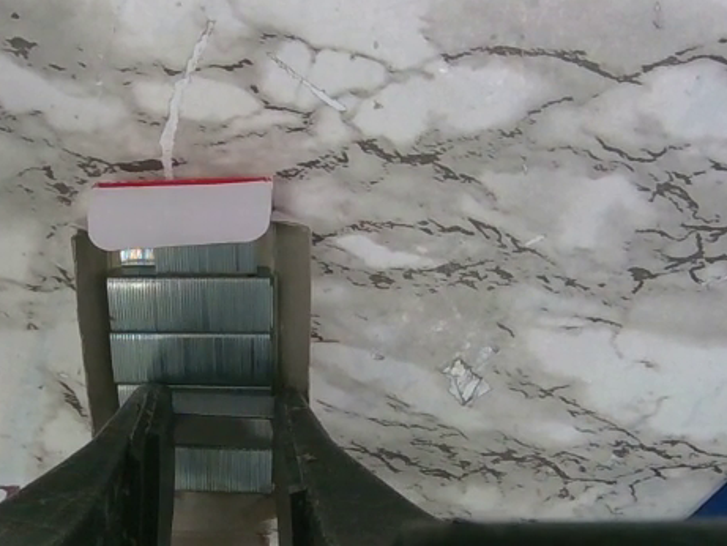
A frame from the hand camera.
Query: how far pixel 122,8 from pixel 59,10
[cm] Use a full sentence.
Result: The Euclidean distance from pixel 122,8 to pixel 59,10 measures 1.2 cm.
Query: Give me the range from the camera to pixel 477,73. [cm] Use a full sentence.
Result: Pixel 477,73 is at a depth of 13.7 cm.
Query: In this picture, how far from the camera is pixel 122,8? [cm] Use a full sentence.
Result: The z-distance from the camera to pixel 122,8 is 12.5 cm.
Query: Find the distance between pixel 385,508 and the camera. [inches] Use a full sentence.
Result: The distance between the lens and pixel 385,508 is 3.2 in.
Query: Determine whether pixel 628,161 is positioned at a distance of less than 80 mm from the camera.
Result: no
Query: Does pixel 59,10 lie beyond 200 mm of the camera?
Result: no
